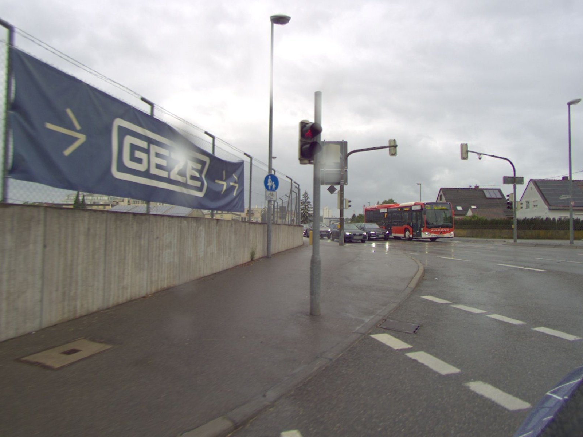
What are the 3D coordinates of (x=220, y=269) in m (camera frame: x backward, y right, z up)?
(-8.80, -1.75, -1.21)

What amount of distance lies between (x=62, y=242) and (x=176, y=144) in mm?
3233

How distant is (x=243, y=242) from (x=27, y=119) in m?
6.61

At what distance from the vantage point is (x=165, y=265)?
6566 millimetres

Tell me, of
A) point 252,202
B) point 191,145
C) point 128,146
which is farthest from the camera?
point 252,202

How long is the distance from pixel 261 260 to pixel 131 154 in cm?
582

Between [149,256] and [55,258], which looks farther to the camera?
[149,256]

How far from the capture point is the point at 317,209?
5467 mm

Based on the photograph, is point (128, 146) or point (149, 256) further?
point (149, 256)

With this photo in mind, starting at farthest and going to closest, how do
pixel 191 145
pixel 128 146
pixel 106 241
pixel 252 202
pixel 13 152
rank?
pixel 252 202, pixel 191 145, pixel 128 146, pixel 106 241, pixel 13 152

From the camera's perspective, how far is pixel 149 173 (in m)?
6.27

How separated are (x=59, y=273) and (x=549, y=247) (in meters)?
22.0

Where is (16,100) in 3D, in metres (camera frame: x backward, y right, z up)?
(-3.90, -3.12, 1.29)

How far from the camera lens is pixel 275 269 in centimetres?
929

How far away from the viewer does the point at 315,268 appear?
9.71 m

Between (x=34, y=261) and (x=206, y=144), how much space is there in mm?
4915

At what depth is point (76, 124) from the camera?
15.4 feet

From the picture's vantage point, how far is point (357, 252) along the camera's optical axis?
47.0ft

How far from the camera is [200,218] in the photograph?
25.5 feet

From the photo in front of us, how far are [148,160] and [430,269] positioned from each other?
8191mm

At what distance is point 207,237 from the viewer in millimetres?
8120

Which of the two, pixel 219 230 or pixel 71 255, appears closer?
pixel 71 255

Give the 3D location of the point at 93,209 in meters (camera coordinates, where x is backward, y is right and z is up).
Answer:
(-4.89, -2.78, 0.12)
